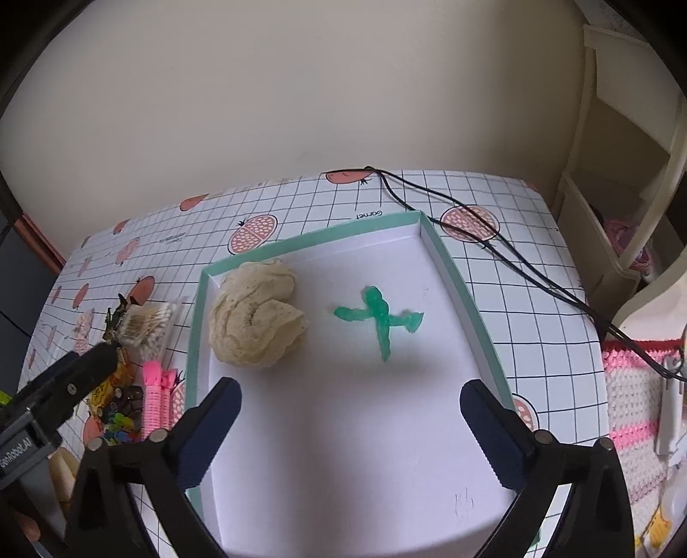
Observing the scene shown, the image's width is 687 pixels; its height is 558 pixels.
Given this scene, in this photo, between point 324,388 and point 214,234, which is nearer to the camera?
point 324,388

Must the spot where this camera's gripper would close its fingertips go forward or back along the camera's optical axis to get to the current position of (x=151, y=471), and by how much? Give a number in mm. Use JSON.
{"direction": "back", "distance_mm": 85}

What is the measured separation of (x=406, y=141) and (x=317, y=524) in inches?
17.83

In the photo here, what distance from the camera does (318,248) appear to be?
0.251 meters

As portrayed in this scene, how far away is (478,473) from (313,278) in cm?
21.3

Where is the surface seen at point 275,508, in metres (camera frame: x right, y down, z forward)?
(-0.052, 0.149, 0.143)

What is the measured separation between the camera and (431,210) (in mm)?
275

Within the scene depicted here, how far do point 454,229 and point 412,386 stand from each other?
0.552 ft

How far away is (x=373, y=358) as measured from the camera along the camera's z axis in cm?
19.5

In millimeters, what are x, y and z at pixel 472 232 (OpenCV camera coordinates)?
(131, -73, 248)

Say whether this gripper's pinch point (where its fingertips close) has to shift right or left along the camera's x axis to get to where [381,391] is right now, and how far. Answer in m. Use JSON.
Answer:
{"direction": "right", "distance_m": 0.023}

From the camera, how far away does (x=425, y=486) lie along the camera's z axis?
0.456ft

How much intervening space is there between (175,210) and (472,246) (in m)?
0.490

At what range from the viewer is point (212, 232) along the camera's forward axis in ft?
1.069

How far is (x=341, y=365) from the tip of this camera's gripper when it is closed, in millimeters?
68

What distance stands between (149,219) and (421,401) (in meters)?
0.572

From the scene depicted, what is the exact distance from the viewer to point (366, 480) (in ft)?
0.485

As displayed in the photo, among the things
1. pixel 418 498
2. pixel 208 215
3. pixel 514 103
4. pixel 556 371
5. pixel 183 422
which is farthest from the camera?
pixel 208 215

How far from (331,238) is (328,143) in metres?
0.210

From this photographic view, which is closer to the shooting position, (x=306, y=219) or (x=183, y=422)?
(x=183, y=422)

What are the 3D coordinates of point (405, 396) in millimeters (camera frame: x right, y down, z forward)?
(41, 67, 175)

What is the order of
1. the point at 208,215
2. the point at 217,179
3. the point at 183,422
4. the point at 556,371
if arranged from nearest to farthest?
1. the point at 183,422
2. the point at 556,371
3. the point at 208,215
4. the point at 217,179

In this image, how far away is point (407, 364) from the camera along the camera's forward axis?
0.616 feet

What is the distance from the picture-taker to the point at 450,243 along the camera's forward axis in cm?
24.5

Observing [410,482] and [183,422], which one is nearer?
[183,422]

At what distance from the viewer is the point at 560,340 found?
172 mm

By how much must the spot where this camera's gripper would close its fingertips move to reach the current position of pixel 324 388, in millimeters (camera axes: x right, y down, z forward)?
(-19, 27, 59)
